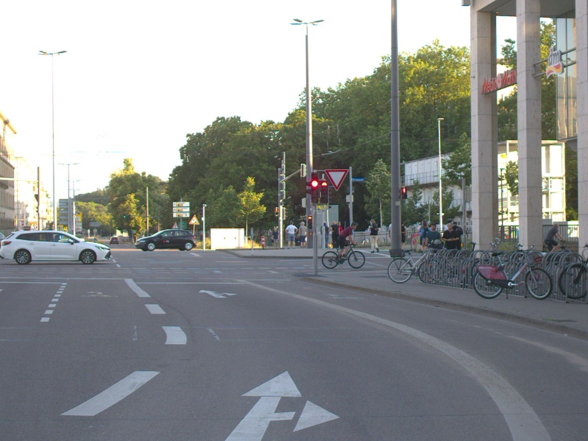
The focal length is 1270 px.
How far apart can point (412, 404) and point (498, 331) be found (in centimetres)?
810

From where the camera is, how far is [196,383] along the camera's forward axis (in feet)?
37.5

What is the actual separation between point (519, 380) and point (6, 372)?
4.87 m

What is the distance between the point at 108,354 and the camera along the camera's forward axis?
1388 cm

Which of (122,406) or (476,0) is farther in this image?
(476,0)

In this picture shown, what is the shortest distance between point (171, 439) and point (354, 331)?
375 inches

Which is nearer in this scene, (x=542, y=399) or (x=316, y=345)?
(x=542, y=399)

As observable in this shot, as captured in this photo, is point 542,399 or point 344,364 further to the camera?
point 344,364

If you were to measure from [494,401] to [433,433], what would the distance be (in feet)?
6.03

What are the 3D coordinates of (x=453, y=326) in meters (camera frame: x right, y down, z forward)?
(2.35, 1.56, 18.77)

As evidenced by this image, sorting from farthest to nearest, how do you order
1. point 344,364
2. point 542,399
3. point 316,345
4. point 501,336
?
point 501,336 > point 316,345 > point 344,364 > point 542,399

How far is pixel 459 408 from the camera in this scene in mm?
9891

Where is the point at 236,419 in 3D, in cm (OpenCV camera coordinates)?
(-42, 144, 928)

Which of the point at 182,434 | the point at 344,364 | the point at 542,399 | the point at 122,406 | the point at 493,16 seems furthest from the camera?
the point at 493,16

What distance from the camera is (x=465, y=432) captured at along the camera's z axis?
8.73m

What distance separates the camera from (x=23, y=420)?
9.09m

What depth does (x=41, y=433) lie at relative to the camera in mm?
8512

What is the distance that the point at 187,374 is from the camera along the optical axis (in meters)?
12.1

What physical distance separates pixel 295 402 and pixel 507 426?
1.89 metres

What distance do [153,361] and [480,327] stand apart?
23.0ft

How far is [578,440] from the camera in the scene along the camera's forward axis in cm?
849

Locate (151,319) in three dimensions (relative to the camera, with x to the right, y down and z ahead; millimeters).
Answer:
(-2176, 1504, 19379)

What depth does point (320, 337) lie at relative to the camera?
16.6 m
